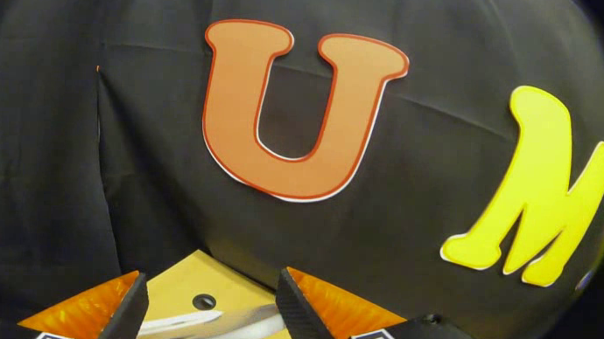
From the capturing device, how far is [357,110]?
0.356 m

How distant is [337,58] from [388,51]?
71 mm

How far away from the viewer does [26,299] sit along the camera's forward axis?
1.506 feet

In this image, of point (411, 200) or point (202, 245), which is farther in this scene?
point (202, 245)

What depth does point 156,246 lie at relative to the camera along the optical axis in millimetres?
606

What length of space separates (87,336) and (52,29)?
0.634 m

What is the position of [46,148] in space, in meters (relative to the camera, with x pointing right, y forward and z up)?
(-0.546, 0.421, 0.053)

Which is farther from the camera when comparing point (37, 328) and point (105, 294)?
point (105, 294)

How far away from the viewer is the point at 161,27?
15.90 inches

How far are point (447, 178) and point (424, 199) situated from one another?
4.4 centimetres

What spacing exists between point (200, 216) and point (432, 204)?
1.324 feet

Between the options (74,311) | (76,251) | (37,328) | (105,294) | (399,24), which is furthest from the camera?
(76,251)

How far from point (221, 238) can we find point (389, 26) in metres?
0.490

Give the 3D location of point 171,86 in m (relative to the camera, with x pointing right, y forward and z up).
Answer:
(-0.223, 0.433, 0.168)

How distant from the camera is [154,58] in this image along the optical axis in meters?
0.422

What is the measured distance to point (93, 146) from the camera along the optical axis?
50.8 cm

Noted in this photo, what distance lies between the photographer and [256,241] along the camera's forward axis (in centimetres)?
46.9

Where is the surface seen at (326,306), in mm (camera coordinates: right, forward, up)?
(15, 111, -68)

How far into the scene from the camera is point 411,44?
31.0 cm

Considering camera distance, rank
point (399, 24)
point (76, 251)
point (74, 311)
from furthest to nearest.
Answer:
point (76, 251)
point (399, 24)
point (74, 311)

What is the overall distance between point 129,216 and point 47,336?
0.645 m

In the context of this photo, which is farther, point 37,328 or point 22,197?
point 22,197

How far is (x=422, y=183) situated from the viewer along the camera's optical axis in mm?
347
